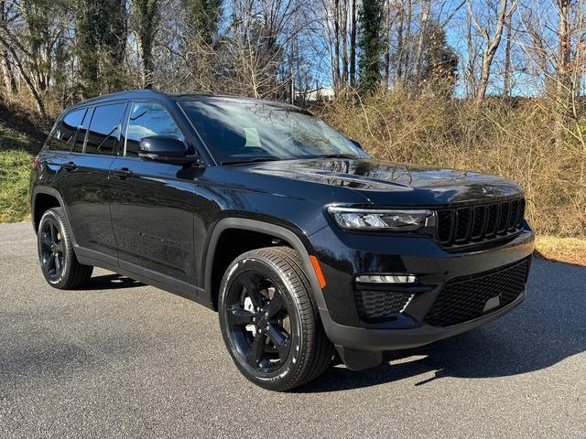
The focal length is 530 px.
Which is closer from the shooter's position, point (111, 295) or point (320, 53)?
point (111, 295)

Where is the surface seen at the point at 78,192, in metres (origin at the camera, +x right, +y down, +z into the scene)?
(-1.95, -0.25, 4.80)

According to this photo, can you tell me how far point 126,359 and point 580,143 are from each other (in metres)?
8.27

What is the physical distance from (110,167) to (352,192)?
2450 millimetres

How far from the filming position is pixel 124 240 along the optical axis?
4227 mm

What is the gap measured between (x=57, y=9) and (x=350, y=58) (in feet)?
60.8

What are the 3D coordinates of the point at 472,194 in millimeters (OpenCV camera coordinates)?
(1028, -144, 3016)

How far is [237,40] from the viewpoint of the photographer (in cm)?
1590

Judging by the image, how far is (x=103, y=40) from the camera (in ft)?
81.8

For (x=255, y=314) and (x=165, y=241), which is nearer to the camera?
(x=255, y=314)

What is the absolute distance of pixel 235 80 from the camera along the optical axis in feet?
50.4

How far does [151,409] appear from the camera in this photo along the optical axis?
2932 millimetres

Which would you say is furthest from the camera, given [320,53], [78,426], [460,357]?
[320,53]

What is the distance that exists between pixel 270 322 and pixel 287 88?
1879cm

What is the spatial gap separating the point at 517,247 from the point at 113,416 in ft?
8.43

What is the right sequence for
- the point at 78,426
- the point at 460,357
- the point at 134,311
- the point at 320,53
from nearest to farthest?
1. the point at 78,426
2. the point at 460,357
3. the point at 134,311
4. the point at 320,53

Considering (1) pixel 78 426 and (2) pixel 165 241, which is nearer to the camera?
(1) pixel 78 426

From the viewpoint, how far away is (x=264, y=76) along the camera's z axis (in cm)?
1605

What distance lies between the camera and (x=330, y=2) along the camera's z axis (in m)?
35.1

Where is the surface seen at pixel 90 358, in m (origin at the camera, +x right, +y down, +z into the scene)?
(-1.39, 0.95, 3.63)

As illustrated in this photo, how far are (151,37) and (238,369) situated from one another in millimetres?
24303

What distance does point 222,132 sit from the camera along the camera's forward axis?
3.84 metres

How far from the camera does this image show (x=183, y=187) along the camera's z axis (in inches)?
142
